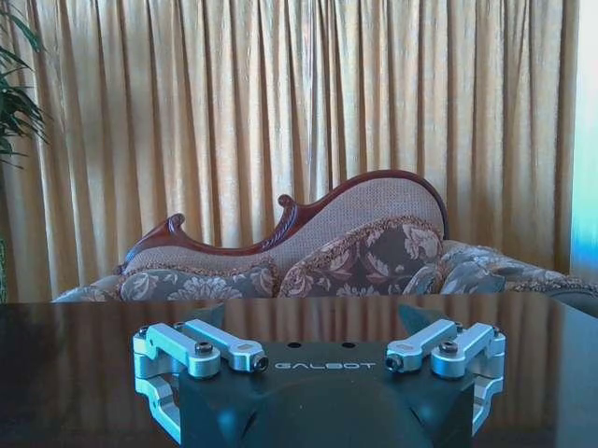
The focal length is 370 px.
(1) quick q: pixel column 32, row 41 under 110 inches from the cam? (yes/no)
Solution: yes
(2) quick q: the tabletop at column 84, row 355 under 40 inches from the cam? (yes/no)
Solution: yes
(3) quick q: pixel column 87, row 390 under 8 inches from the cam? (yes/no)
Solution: no
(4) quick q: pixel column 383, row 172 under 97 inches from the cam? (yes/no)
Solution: yes
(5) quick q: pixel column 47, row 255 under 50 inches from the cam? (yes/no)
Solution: no
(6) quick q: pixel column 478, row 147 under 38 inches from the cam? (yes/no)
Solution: no
